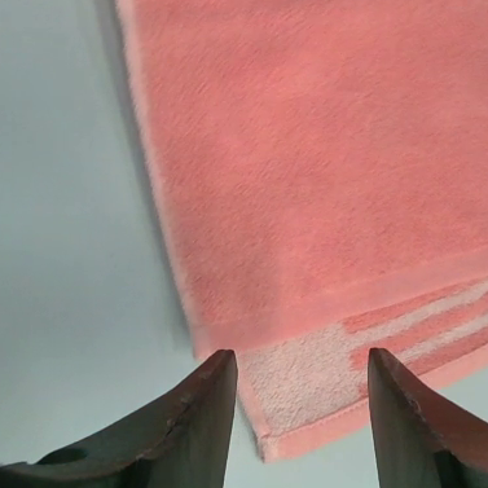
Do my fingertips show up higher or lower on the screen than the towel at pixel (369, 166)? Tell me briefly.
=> The fingertips are lower in the image.
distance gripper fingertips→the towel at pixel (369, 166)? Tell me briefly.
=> Distance is 4.1 inches.
